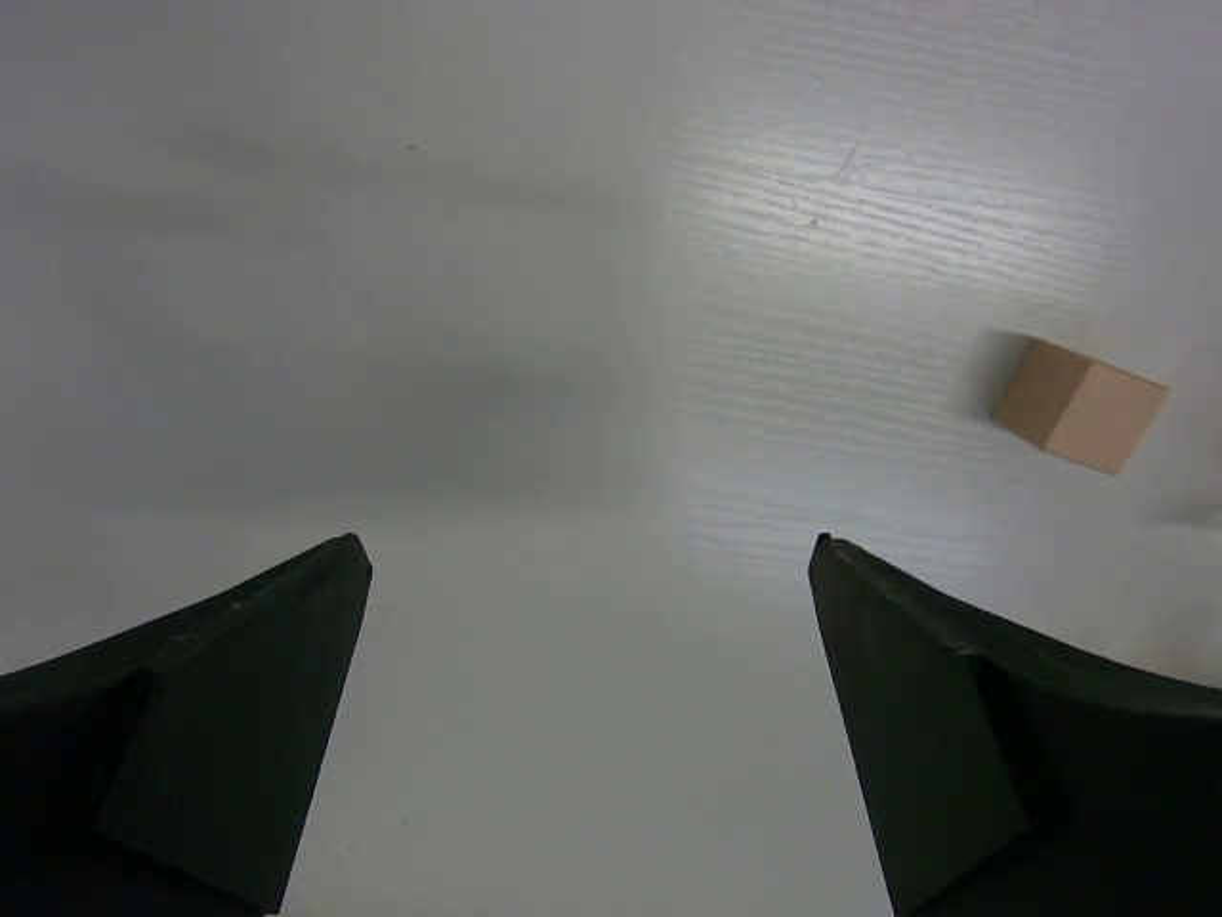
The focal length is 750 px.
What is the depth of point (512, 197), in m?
0.215
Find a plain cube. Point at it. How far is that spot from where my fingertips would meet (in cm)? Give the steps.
Where the fingertips would meet: at (584, 552), depth ~ 14.9 cm
Plain cube: at (1079, 409), depth ~ 22.0 cm
Forward = object depth - fingertip depth = 22.0 - 14.9 = 7.1 cm
Right of the fingertips ~ 14.3 cm
Down from the fingertips ~ -3.3 cm
Straight-line distance = sqrt(forward**2 + right**2 + down**2) = sqrt(7.1**2 + 14.3**2 + (-3.3)**2) = 16.3 cm
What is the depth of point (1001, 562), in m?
0.273
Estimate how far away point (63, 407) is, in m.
0.229
